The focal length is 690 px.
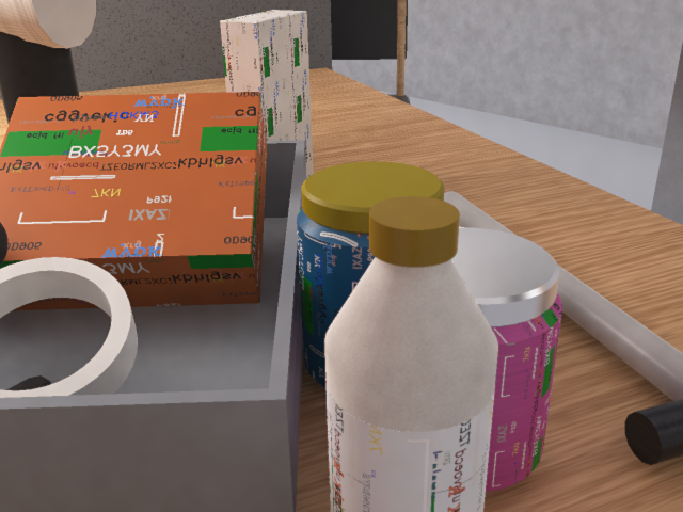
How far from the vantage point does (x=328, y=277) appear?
1.220ft

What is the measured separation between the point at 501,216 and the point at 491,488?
36.5 centimetres

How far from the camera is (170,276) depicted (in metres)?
0.474

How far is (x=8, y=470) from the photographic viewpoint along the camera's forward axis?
0.298 m

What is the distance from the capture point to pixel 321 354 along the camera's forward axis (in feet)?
1.307

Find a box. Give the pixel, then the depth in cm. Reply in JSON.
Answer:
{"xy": [138, 193], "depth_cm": 48.7}

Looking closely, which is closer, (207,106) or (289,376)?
(289,376)

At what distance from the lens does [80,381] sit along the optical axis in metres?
0.339

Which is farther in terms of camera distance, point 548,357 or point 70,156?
point 70,156

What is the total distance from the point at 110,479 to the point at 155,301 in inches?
8.26

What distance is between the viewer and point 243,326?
0.476m

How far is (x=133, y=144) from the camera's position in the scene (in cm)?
51.6

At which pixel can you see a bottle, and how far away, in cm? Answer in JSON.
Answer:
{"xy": [410, 372], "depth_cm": 22.4}

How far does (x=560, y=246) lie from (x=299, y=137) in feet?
0.893

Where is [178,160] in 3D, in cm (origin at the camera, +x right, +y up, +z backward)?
(-11.9, 7.0, -50.6)

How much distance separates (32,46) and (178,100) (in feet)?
0.773

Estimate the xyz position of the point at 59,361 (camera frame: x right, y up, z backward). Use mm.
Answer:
(-180, -67, -443)

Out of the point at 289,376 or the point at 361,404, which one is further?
the point at 289,376

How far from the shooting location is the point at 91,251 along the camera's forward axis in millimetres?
457
